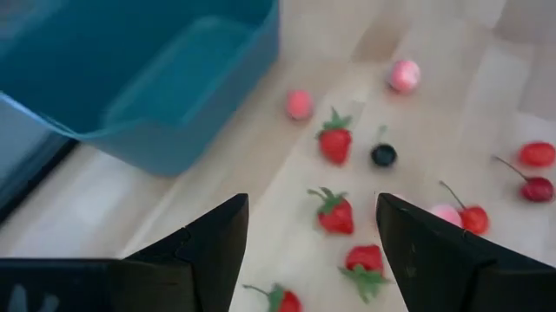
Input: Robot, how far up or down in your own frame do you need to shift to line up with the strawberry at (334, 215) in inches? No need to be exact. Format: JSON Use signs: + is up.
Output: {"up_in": -3}
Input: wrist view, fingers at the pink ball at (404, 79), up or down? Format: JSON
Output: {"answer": "up"}
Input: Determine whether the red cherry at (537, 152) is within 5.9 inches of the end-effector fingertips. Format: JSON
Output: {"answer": false}
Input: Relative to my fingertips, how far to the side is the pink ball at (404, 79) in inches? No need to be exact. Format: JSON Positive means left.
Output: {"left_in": -5}
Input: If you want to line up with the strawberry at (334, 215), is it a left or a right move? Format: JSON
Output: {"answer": "right"}
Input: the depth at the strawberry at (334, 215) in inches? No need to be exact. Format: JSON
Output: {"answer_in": 9}
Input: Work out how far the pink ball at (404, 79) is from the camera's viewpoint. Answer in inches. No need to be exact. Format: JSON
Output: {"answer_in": 12}
